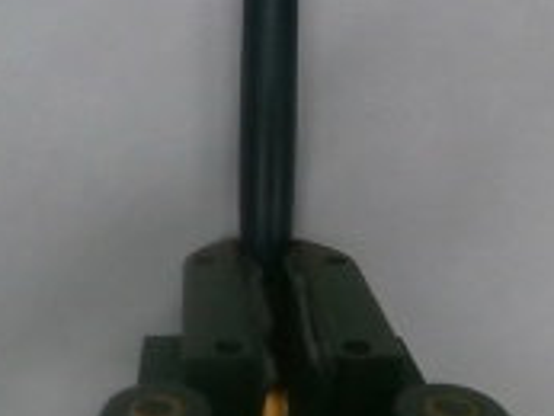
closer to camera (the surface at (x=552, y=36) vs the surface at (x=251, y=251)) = the surface at (x=251, y=251)
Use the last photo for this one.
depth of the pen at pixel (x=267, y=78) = 99 mm
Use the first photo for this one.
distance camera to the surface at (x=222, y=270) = 84 mm
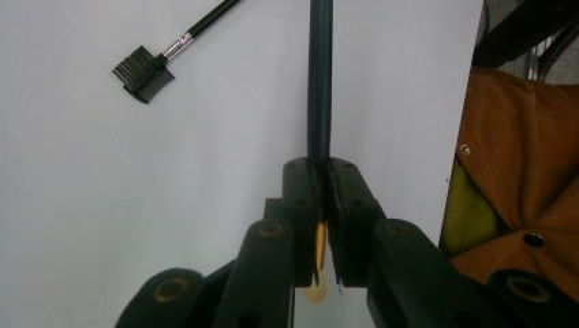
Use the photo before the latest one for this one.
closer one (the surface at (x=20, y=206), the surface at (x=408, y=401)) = the surface at (x=408, y=401)
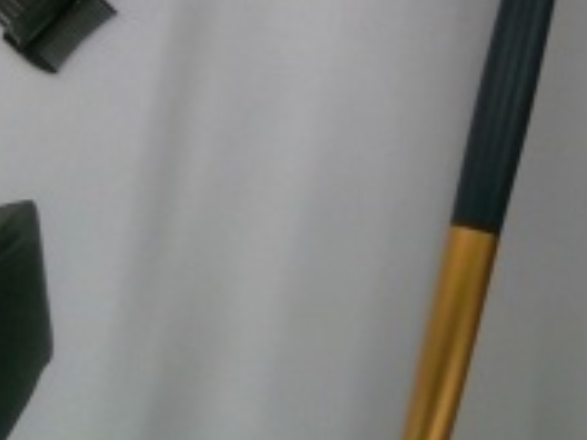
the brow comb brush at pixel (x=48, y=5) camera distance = 178 mm
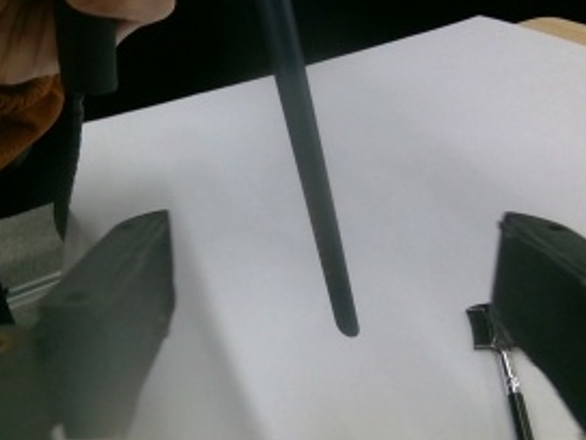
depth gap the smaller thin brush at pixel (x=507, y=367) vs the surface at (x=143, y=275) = 126 mm
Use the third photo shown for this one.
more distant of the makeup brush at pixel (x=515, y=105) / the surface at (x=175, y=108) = the surface at (x=175, y=108)
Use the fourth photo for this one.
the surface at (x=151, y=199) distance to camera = 361 mm
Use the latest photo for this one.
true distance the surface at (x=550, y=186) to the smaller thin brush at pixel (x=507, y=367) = 145 mm
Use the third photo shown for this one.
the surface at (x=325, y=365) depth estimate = 181 mm
